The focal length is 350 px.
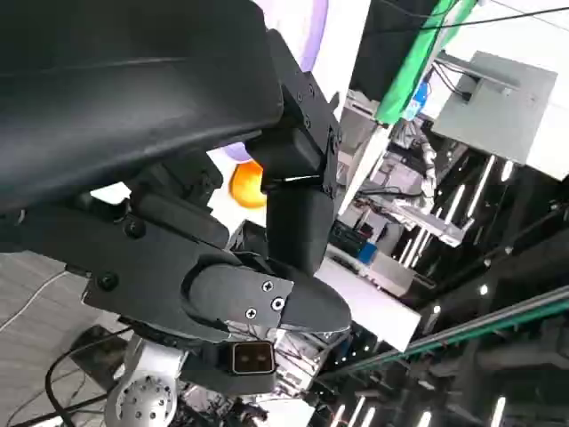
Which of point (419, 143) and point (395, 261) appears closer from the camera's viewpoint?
point (419, 143)

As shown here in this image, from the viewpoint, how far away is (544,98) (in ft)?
4.259

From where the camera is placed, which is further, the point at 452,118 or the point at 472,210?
the point at 472,210

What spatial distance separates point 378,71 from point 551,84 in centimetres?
89.9

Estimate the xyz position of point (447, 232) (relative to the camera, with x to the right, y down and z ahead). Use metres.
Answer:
(0.949, 0.107, 2.094)

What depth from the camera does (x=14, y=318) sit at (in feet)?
3.493

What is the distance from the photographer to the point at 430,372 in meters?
3.819

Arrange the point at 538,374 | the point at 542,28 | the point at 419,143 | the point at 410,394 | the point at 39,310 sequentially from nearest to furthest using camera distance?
1. the point at 39,310
2. the point at 542,28
3. the point at 419,143
4. the point at 538,374
5. the point at 410,394

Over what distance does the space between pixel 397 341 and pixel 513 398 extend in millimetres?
1322

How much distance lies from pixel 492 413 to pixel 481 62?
292.7 cm

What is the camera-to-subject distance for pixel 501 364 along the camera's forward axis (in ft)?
9.468

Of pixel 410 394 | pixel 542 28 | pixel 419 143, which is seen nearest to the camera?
pixel 542 28

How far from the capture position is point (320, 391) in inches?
204.37

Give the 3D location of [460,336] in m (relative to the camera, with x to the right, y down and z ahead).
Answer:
(1.705, 1.215, 3.452)

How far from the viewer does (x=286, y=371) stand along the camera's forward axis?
480.0cm

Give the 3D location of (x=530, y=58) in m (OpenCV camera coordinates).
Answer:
(1.232, -0.804, 1.769)

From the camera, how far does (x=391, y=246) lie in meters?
4.840

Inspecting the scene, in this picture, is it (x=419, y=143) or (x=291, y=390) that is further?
(x=291, y=390)

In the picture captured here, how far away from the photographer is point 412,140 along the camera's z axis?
2.135 meters

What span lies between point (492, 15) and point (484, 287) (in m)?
2.718

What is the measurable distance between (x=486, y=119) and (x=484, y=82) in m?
0.189

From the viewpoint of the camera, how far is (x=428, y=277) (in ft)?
15.981

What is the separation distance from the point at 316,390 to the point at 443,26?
5373 millimetres
